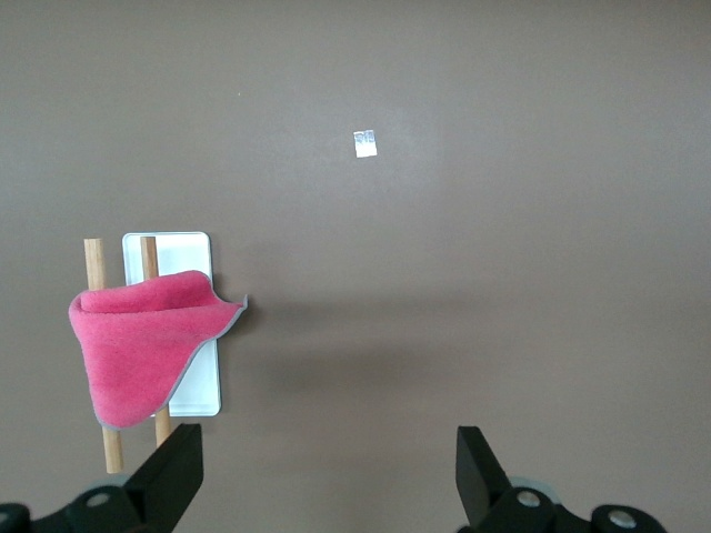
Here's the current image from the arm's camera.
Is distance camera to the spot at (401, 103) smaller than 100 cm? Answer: Yep.
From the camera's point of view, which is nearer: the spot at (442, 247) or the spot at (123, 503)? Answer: spot at (123, 503)
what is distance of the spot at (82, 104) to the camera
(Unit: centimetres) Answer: 51.4
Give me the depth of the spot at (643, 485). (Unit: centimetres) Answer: 58.2
